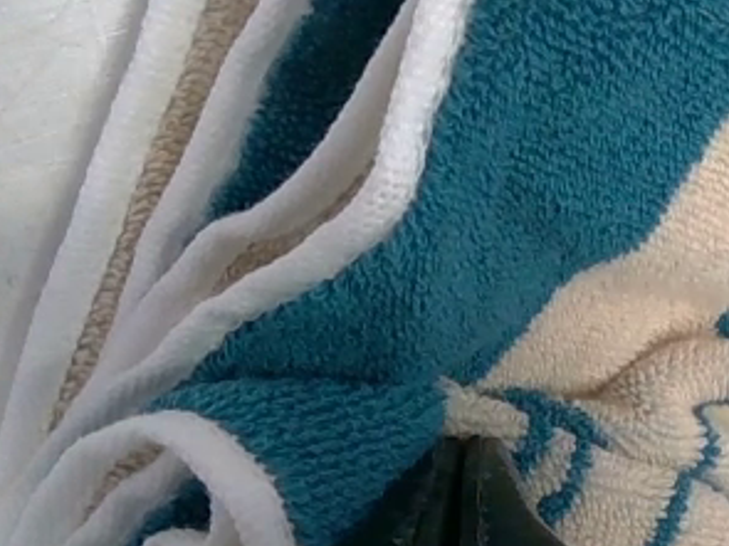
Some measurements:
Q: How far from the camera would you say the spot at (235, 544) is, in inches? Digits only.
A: 4.2
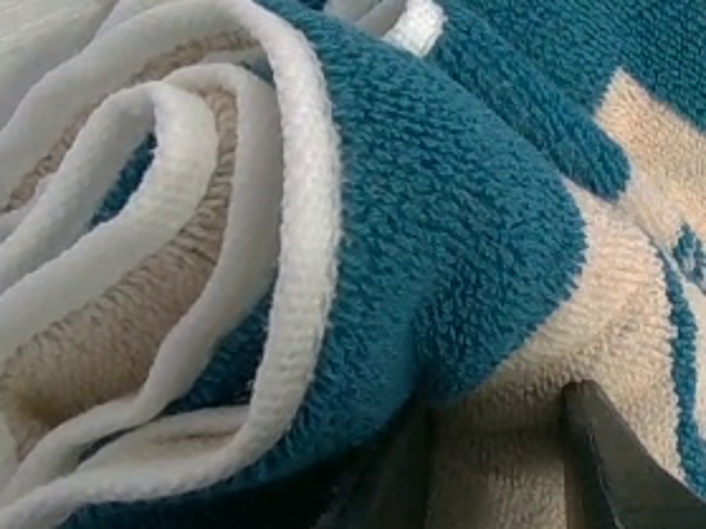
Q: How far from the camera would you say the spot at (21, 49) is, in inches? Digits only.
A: 5.3
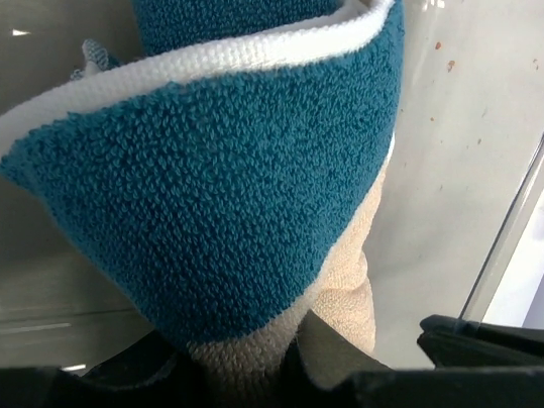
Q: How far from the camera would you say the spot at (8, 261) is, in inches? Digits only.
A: 5.6
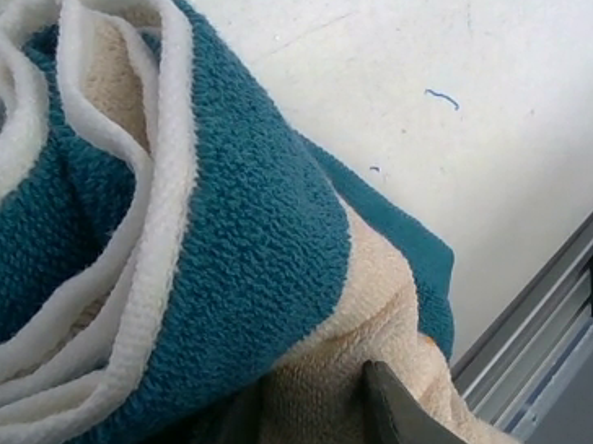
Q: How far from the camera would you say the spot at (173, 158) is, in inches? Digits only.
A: 3.6
